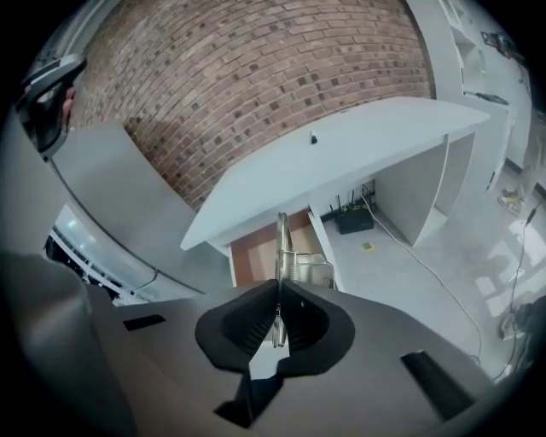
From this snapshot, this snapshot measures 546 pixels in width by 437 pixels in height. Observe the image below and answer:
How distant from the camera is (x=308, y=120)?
1.978 ft

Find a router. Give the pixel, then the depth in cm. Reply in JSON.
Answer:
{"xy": [351, 221], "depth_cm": 85.5}

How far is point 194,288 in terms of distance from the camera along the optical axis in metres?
0.57

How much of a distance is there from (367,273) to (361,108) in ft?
2.90

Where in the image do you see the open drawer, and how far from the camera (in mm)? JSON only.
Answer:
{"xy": [253, 259], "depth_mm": 463}

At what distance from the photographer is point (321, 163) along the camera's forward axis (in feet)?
0.79

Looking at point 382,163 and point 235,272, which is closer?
point 382,163

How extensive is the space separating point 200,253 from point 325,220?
93.6 cm

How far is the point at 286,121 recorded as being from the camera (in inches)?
23.62

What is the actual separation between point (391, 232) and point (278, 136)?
0.92m

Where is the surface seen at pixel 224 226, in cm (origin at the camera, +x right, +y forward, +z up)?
(-10.8, 24.7, -1.8)

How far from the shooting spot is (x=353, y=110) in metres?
0.48

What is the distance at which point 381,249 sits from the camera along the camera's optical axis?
65.8 centimetres

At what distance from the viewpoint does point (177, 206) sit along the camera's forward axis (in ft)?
2.23

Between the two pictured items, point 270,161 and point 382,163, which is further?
point 270,161

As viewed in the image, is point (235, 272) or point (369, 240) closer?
point (235, 272)

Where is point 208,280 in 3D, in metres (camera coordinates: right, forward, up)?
(-0.423, 0.678, -0.379)

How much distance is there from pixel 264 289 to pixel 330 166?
222mm

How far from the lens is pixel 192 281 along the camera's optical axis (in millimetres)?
579
